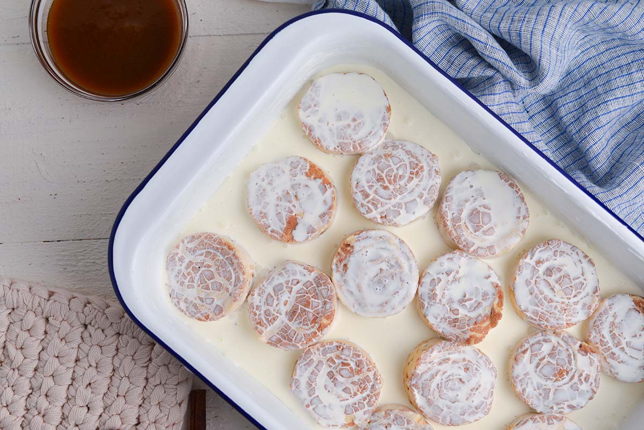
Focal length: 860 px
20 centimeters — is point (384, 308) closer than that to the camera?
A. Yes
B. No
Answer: B.
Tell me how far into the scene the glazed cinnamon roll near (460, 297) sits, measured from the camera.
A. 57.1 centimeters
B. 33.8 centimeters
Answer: A.
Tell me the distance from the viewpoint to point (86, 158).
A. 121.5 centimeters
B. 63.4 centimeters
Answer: B.
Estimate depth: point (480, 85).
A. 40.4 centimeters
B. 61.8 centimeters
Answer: B.
